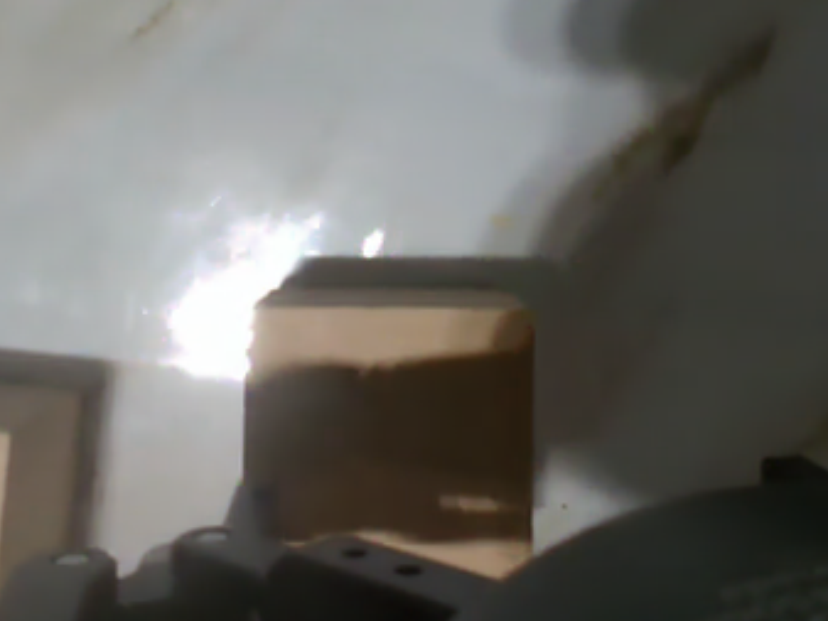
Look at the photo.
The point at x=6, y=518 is 0.054 metres above the table.
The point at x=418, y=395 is 0.059 metres above the table.
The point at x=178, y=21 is 0.000 metres above the table.
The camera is 0.278 metres above the table.
